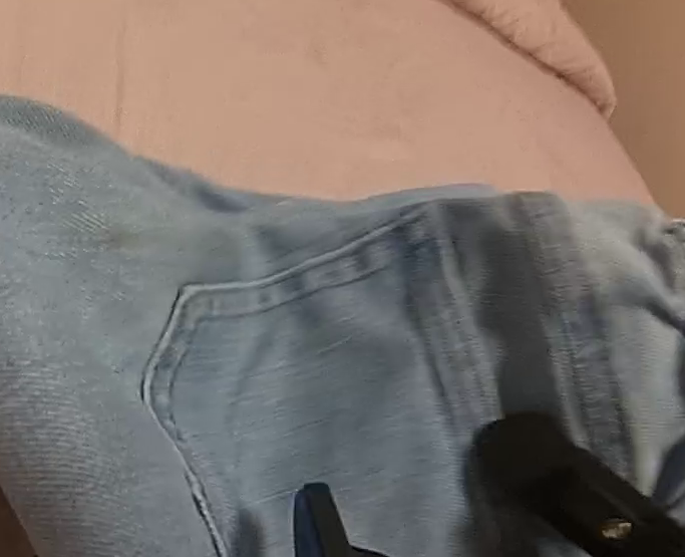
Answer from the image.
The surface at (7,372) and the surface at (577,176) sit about 61.7 cm from each other.
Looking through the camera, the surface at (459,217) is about 15.8 cm away.
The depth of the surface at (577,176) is 61.2 cm.
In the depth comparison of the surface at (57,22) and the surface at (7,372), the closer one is the surface at (7,372).
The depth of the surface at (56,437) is 8.8 cm.
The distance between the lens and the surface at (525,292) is 14.8 cm.
